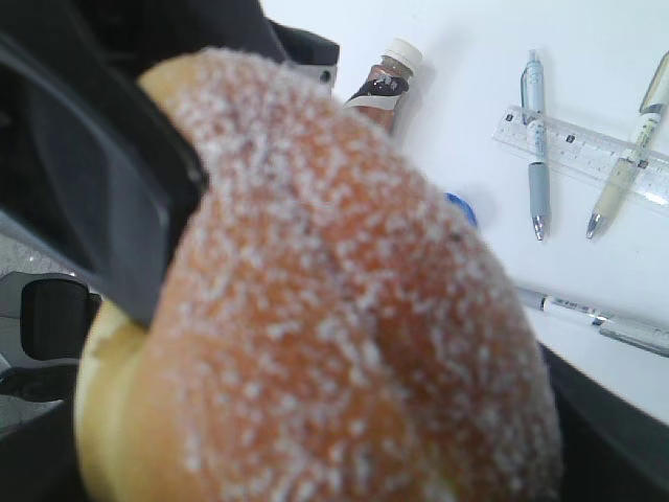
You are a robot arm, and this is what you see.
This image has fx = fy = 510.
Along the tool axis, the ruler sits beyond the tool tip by 9.5 inches.
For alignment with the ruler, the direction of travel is right.
